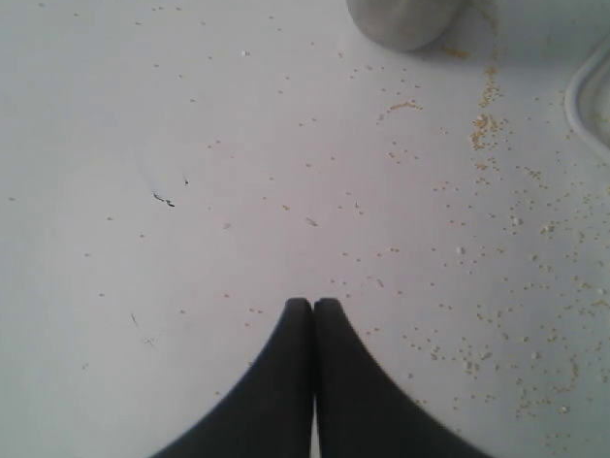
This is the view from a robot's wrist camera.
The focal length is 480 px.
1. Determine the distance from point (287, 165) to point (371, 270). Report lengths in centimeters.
8.2
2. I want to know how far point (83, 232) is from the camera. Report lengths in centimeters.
27.9
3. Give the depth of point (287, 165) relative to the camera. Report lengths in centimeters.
29.3
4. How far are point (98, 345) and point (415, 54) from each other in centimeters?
26.1
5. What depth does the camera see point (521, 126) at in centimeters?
30.7
